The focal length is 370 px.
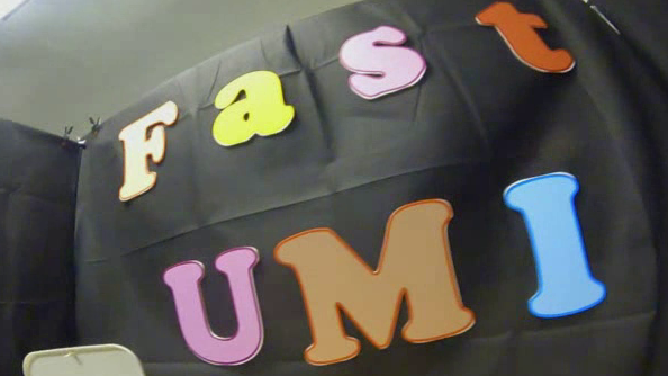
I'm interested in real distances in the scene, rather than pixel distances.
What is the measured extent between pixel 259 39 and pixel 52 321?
3.809 feet

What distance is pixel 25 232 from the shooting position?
0.892m

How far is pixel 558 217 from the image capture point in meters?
0.600

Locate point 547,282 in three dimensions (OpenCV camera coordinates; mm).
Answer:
(385, 147, 569)

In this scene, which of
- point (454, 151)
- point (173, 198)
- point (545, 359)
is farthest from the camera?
point (173, 198)

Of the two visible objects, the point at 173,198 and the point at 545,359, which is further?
the point at 173,198

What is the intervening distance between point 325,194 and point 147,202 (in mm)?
540

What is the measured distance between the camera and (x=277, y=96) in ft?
3.108

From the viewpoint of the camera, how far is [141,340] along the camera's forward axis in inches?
32.23

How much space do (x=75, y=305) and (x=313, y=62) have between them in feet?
3.609

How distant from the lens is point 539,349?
0.530 meters

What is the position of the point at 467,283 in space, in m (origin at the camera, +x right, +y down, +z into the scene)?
(0.243, 0.173, 0.619)

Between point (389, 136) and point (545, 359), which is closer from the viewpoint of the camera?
point (545, 359)

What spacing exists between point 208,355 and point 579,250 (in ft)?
2.733

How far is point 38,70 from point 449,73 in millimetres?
1592

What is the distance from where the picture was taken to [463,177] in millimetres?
689

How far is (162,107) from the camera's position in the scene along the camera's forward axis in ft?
3.593

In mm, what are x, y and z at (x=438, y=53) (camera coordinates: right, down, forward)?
(251, -379, 814)

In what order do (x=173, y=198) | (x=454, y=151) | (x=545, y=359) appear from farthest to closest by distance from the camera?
(x=173, y=198) > (x=454, y=151) > (x=545, y=359)

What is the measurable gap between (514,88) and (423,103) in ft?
0.684

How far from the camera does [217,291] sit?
2.612ft

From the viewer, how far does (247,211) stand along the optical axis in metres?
0.836
